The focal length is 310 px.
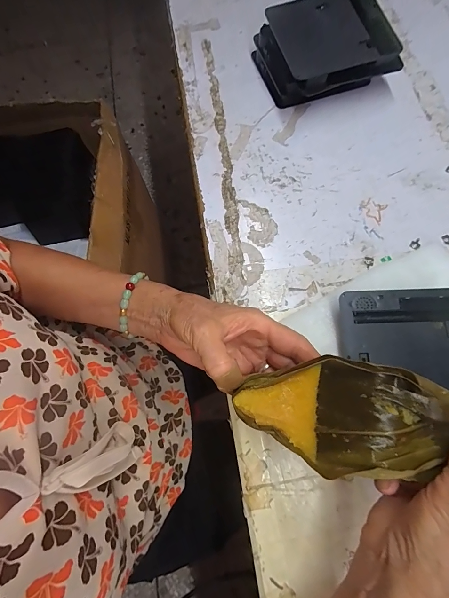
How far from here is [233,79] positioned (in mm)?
420

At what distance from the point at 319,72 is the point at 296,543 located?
0.467 m

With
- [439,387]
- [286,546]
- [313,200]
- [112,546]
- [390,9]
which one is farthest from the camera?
[390,9]

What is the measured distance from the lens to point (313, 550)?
0.824 feet

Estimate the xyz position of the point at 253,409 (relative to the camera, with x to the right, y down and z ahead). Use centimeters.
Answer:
(1.9, 7.3, 20.1)

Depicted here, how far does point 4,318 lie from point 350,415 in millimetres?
240

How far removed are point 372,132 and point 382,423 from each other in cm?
35.6

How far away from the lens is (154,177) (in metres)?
1.338

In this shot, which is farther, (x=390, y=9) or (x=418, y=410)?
(x=390, y=9)

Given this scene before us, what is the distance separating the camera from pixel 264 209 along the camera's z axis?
1.163 feet

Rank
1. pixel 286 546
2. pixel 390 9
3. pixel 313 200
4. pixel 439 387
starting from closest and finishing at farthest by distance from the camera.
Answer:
1. pixel 439 387
2. pixel 286 546
3. pixel 313 200
4. pixel 390 9

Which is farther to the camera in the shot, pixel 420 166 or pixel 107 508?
pixel 420 166

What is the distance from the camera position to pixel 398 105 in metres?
0.400

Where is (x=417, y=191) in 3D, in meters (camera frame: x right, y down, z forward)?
(0.224, -0.125, 0.359)

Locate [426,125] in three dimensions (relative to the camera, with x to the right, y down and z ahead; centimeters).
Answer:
(25.3, -21.8, 38.8)

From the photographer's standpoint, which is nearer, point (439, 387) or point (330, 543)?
point (439, 387)

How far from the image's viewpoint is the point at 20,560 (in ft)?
0.546

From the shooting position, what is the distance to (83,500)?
8.47 inches

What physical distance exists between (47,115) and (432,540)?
34.14 inches

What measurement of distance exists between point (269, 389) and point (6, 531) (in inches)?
6.54

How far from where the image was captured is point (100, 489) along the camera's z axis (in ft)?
0.768

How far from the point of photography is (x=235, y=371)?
22.3cm

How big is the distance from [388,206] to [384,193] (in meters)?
0.018
